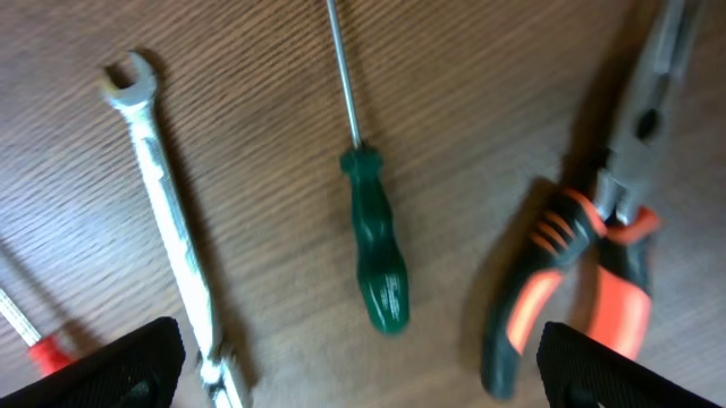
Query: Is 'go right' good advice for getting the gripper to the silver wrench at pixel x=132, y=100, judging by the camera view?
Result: No
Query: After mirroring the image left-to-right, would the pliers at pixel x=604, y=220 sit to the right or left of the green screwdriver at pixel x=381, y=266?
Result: Left
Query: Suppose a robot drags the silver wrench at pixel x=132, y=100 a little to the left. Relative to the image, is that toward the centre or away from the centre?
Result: Away from the centre
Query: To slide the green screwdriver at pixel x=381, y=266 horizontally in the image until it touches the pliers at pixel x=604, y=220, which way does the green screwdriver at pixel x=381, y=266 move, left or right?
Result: Right
